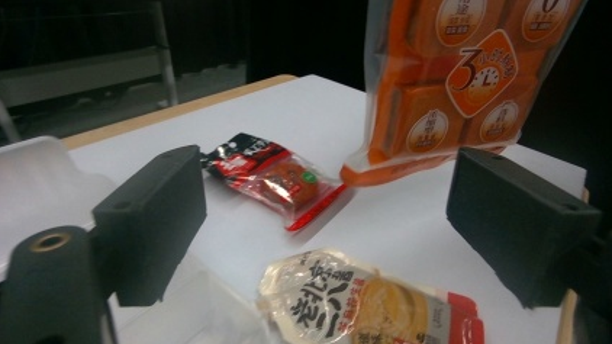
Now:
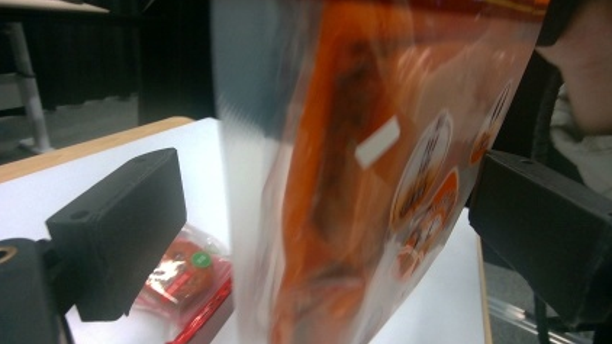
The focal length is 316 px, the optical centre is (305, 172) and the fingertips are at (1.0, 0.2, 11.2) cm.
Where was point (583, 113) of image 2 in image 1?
out of view
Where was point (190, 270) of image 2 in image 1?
[301, 183]
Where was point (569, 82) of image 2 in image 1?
out of view
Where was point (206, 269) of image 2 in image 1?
[312, 184]
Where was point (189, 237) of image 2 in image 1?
[298, 162]
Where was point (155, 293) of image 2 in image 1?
[277, 195]
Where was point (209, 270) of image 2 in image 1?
[315, 186]
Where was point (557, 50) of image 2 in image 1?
out of view
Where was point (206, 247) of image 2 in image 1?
[312, 170]
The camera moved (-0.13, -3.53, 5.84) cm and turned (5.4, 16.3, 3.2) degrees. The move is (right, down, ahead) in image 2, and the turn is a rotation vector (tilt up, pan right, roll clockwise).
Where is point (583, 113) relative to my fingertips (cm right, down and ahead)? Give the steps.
Same point in image 1: out of view, so can't triangulate
Depth by eye ≈ 25.2 cm
Right of the camera ≈ 22.4 cm
Down from the camera ≈ -4.8 cm
From the fingertips = (right, down, depth) - fingertips = (22.4, -4.8, 25.2) - (1.0, 0.2, 11.2) = (21.4, -5.0, 14.0) cm
If I closed now, would that point be between the fingertips? no
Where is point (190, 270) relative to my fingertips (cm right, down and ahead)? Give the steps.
Same point in image 1: (301, 183)
Lens distortion: small
Without the rotation = (301, 183) rotated by (-5.4, -16.3, -3.2) degrees = (209, 217)
Disparity in y = 217 - 270 = -53 px
Pixels from centre = 217 - 172 = 45 px
Depth = (focal length * move down - pixels from centre * move ahead) / disparity = (316 * (-3.53) - 45 * 5.84) / (-53) = (-1115.48 - 262.8) / (-53) = -1378.28 / (-53) = 26.0 cm
Right of the camera = (x - centre x) * depth / focal length = (190 - 305) * 26.0 / 316 = -9.5 cm
Down from the camera = (y - centre y) * depth / focal length = (270 - 172) * 26.0 / 316 = 8.1 cm
From the fingertips = (right, down, depth) - fingertips = (-9.5, 8.1, 26.0) - (1.0, 0.2, 11.2) = (-10.5, 7.9, 14.8) cm
If I closed now, would that point be between the fingertips? no
